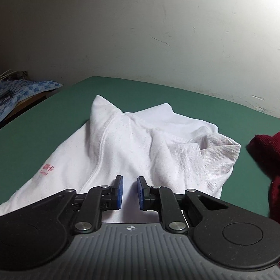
From the viewpoint of this shot, is the blue patterned cloth seen at x=5, y=97 under 10 inches away? Return a boolean. -> False
From the viewpoint of this shot, is pixel x=50, y=231 under 4 inches away? Return a boolean. -> True
From the viewpoint of this shot, is the collar seen at x=222, y=151 under 3 inches away? Return a boolean. -> False
From the viewpoint of this shot, is pixel x=261, y=135 under 6 inches away? Return a boolean. -> False
From the viewpoint of this shot, is pixel x=122, y=46 under 42 inches away? Return a boolean. -> True
From the viewpoint of this shot, is pixel x=107, y=189 under 8 inches away? Return a boolean. -> True
how far away is pixel x=148, y=167 from the camera in this shot
Round it. Use a full sentence. -> Relative to the camera, pixel x=148, y=167 sits at a depth of 7 inches.
